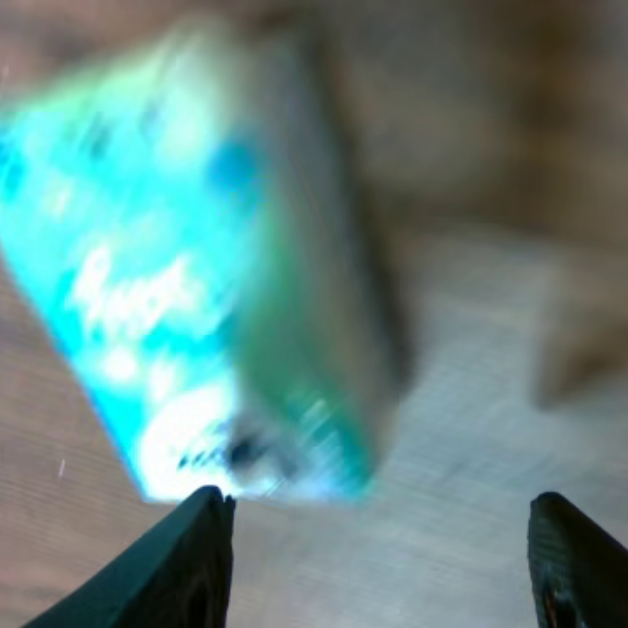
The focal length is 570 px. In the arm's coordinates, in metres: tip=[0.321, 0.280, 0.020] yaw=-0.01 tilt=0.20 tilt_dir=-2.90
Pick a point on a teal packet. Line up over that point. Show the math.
Teal packet: pixel (152, 171)
Where the gripper would land: (418, 423)
Error right in the picture ≈ -0.032 m
Error up in the picture ≈ 0.057 m
Picture right, in the arm's axes = (cos(yaw), sin(yaw)) = (cos(-0.01), sin(-0.01)) = (1.000, -0.010)
Picture up, in the arm's axes = (-sin(yaw), cos(yaw)) = (0.010, 1.000)
Move = error right * picture right + error up * picture up = -0.032 * (1.000, -0.010) + 0.057 * (0.010, 1.000) = (-0.031, 0.057) m
New position = tip + move = (0.321, 0.280) + (-0.031, 0.057) = (0.290, 0.337) m
Length of the move = sqrt((-0.031)^2 + 0.057^2) = 0.065 m
Lined up before the move (within 0.02 m)? 0.065 >= 0.02, so no
